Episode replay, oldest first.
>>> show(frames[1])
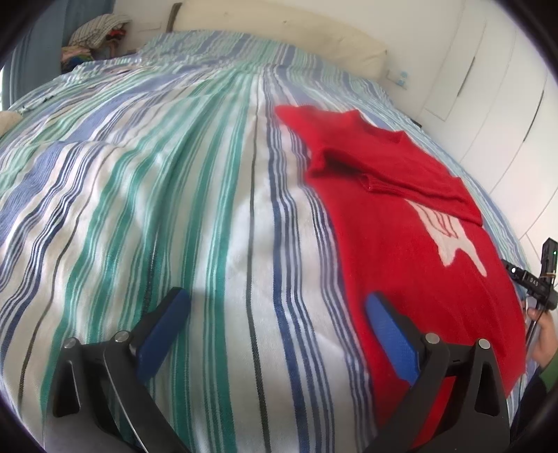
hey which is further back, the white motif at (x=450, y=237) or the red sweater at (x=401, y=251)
The white motif.
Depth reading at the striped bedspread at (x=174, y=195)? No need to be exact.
Roughly 12 centimeters.
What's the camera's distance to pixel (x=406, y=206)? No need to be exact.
Roughly 19 centimeters.
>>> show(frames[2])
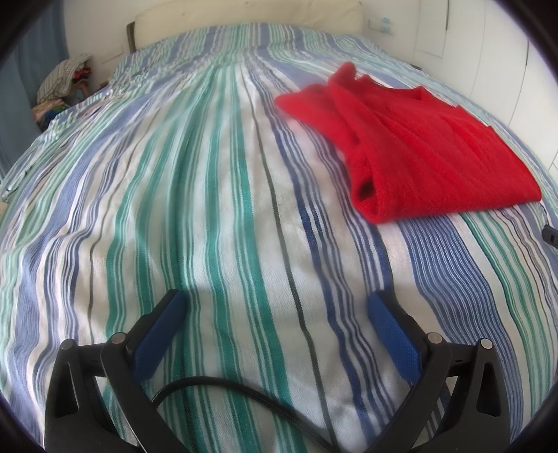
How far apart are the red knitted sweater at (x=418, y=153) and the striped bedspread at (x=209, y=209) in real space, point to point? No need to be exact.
Roughly 15 centimeters.
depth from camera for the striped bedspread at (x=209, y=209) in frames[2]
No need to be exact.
Roughly 12 centimeters.
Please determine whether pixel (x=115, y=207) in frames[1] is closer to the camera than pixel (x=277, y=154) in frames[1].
Yes.
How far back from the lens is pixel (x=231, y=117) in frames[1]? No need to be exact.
Roughly 22 centimeters.
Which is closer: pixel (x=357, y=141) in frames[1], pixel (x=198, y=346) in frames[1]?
Pixel (x=198, y=346) in frames[1].
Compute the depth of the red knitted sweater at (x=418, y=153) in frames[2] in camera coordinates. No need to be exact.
Roughly 13 centimeters.
